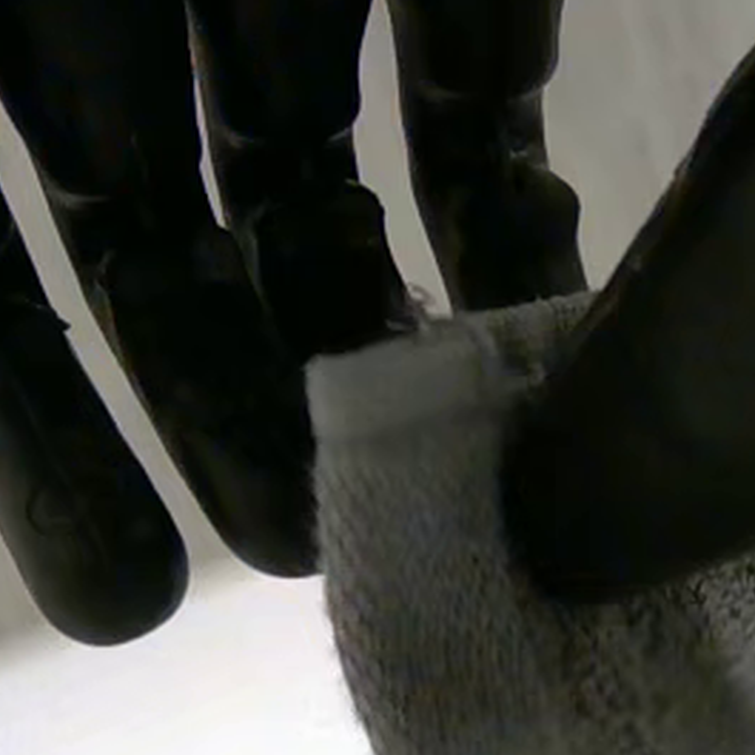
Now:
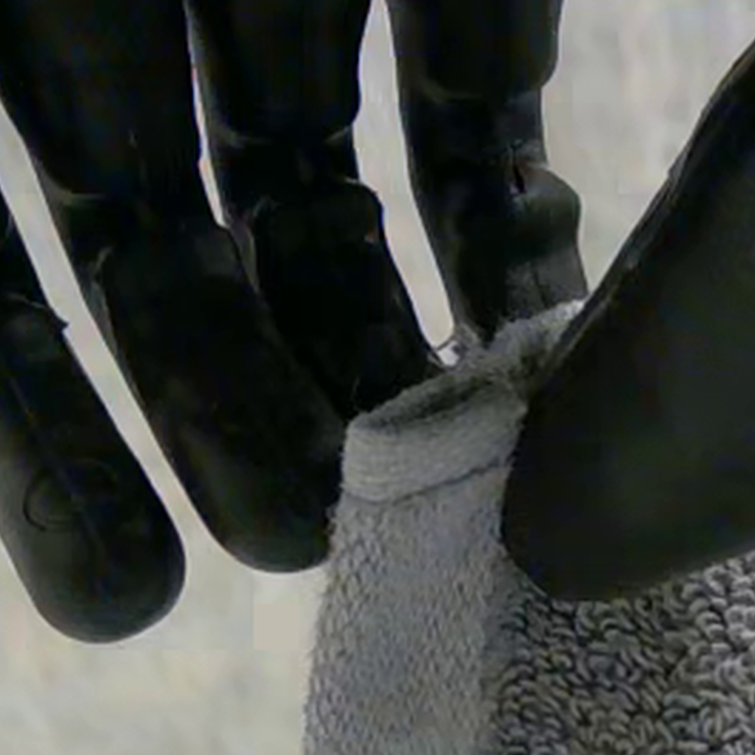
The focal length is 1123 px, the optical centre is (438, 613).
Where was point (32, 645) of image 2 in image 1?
out of view
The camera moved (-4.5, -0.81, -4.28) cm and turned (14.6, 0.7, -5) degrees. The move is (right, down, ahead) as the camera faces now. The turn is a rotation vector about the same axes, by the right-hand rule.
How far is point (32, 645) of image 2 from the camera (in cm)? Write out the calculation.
Match in image 1: out of view, so can't triangulate
Depth ≈ 59.2 cm
